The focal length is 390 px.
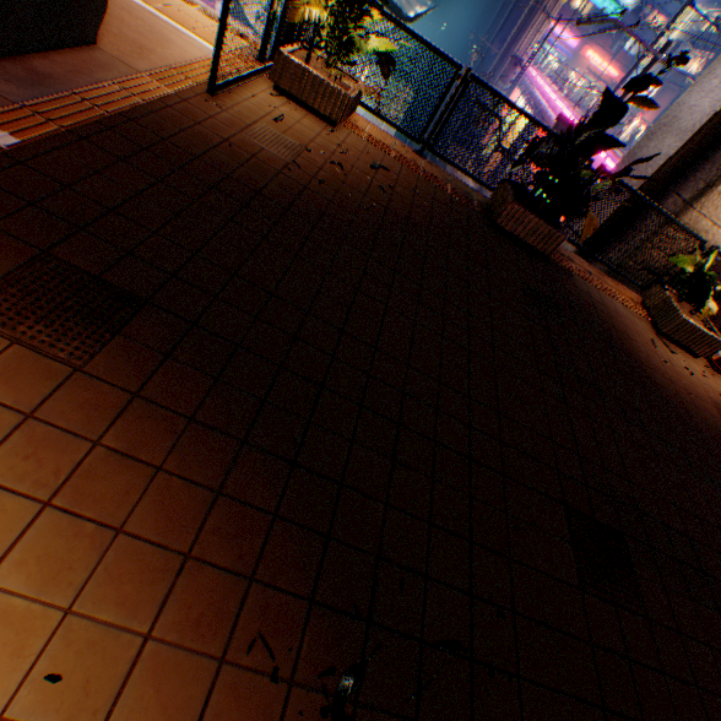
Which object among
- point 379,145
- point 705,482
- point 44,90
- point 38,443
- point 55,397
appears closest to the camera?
point 38,443

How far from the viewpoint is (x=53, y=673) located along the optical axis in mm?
1250

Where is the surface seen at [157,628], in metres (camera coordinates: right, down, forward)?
(-0.76, 1.00, 1.43)

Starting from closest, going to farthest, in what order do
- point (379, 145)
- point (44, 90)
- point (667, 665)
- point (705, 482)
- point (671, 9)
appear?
point (667, 665) → point (44, 90) → point (705, 482) → point (379, 145) → point (671, 9)

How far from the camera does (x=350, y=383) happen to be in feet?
8.71

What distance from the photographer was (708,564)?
325 cm

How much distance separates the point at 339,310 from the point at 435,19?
3834 inches

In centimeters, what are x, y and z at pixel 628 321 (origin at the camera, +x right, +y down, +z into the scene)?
(425, -61, 625)

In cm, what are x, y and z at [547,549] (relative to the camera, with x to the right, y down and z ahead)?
(122, 124, 254)

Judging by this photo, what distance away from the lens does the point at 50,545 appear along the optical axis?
1.44 metres

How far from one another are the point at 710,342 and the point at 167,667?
26.8ft

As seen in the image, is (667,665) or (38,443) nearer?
(38,443)

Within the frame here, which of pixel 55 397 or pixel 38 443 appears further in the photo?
pixel 55 397

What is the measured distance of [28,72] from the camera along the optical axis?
3136mm

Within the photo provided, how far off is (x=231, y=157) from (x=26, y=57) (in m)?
1.67

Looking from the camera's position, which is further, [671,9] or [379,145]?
[671,9]

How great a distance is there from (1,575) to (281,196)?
3348 mm

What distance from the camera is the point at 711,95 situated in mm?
7044

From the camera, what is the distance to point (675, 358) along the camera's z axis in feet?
20.3

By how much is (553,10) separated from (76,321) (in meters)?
39.2

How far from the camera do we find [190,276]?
2.59m

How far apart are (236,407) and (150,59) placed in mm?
4301

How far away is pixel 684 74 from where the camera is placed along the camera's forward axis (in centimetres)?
3664
